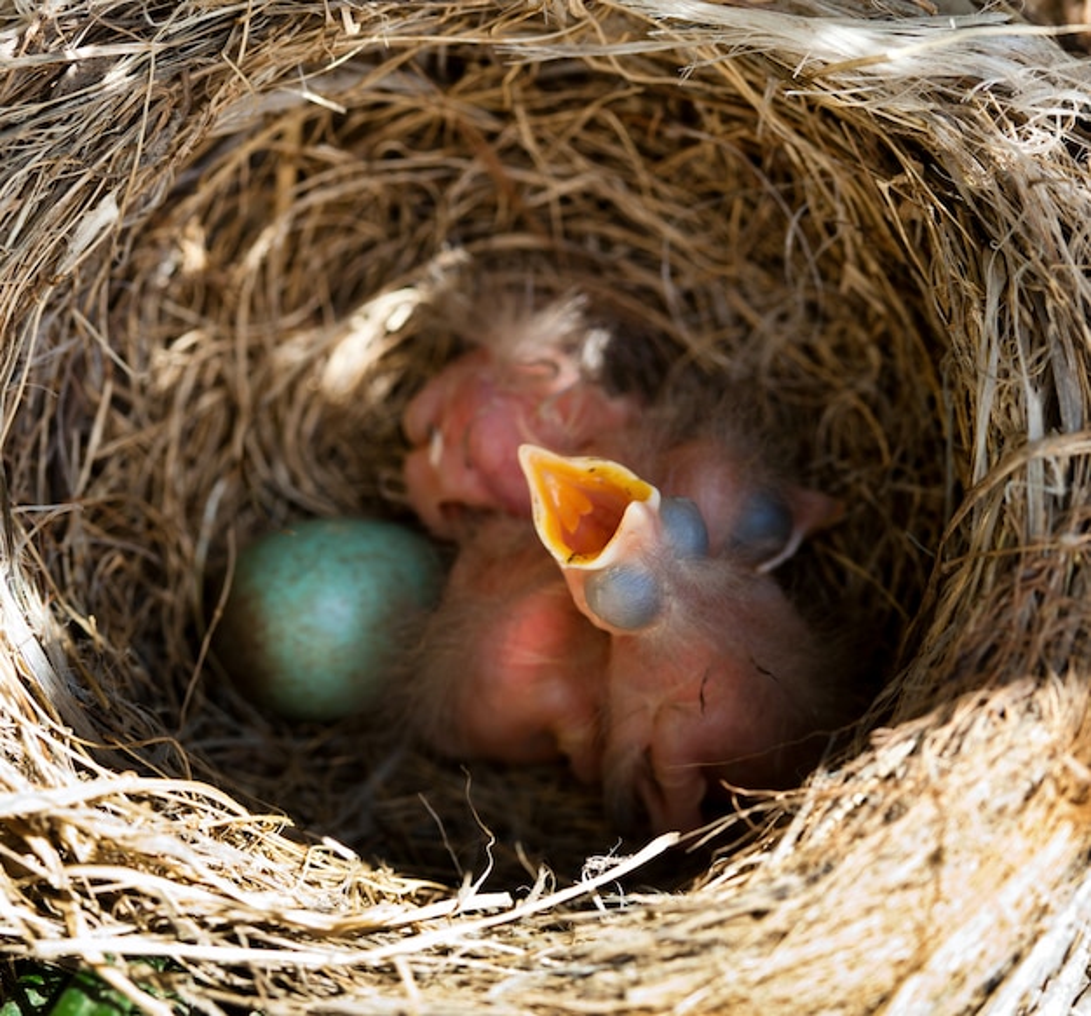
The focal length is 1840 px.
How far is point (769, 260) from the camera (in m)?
0.210
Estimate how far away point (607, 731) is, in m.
0.188
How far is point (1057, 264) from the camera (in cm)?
16.9
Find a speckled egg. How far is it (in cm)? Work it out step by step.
Position in the image: (325, 614)
Opposite edges: (236, 682), (426, 539)
Apparent size = sqrt((426 - 236)**2 + (682 - 539)**2) = 238 px
Real size ~ 2.6 cm
Distance from the camera = focal length * real size / apparent size = 1840 * 2.6 / 238 = 20.1 cm
